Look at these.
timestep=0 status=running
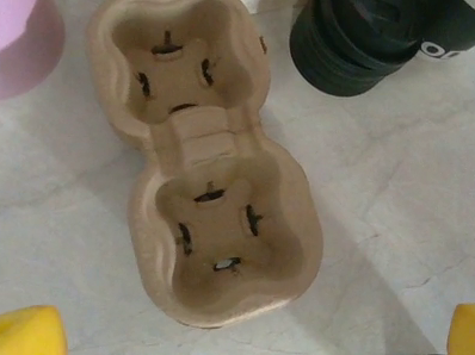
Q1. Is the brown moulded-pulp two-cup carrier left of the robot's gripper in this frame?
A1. Yes

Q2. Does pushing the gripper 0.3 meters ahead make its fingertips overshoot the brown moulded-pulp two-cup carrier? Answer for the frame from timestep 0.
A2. Yes

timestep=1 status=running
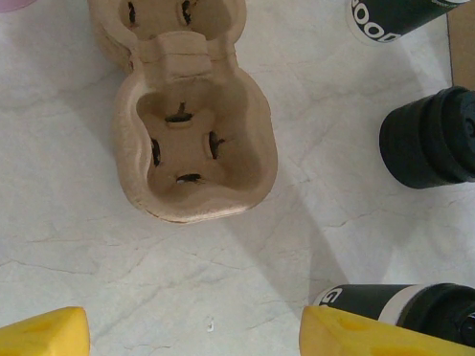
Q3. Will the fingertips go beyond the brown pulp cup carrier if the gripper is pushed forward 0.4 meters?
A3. Yes

